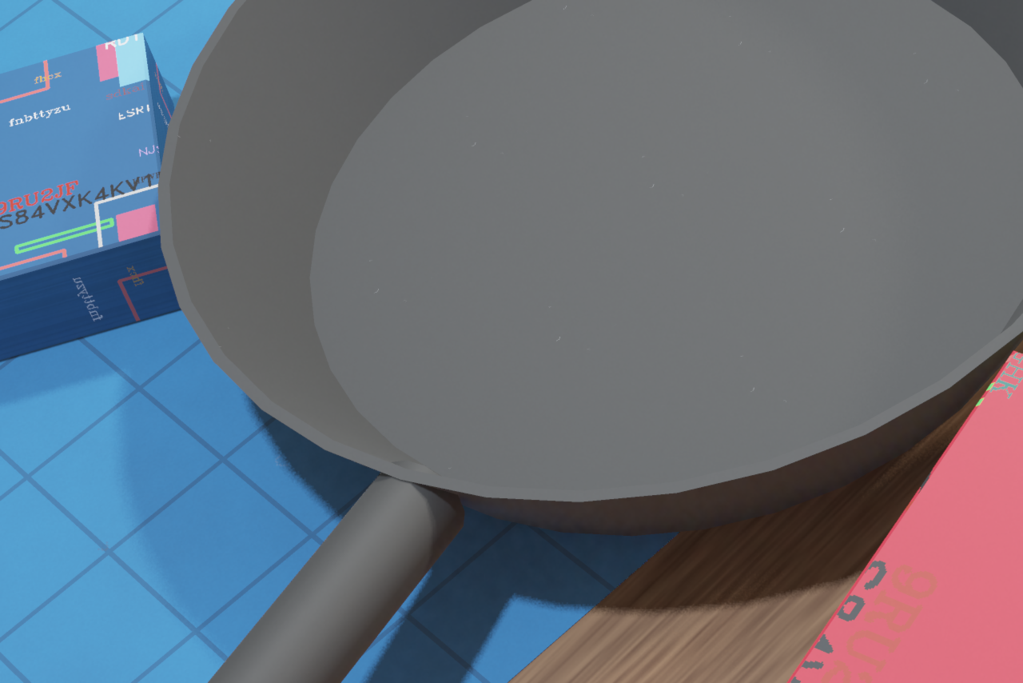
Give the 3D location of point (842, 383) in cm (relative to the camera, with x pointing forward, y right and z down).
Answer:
(69.3, 7.7, 1.0)

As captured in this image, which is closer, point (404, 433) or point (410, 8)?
point (404, 433)

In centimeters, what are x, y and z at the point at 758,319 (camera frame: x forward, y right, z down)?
(71.2, 5.9, -0.5)

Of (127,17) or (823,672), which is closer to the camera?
(823,672)

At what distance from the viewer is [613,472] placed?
691 millimetres

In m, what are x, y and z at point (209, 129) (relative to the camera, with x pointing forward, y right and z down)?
(0.747, -0.076, -0.053)

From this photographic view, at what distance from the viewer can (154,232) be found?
74.1 cm

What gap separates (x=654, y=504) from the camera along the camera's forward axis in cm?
64.3

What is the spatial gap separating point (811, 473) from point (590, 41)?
0.181 meters

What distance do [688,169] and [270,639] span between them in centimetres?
19.3

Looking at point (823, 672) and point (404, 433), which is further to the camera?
point (404, 433)

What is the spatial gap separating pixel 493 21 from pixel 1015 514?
382mm

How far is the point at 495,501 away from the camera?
0.646m

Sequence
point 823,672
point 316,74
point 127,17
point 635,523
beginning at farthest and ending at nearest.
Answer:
1. point 127,17
2. point 316,74
3. point 635,523
4. point 823,672

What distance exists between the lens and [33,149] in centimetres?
77.0

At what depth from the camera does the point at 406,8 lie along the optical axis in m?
0.791

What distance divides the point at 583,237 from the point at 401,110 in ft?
0.240

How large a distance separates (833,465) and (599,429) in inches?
2.82

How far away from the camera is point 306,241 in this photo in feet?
2.490

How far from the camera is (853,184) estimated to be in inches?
28.86

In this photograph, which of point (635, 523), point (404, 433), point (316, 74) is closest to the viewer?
point (635, 523)

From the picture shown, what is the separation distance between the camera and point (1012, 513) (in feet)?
1.456

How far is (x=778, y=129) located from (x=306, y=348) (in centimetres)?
13.1
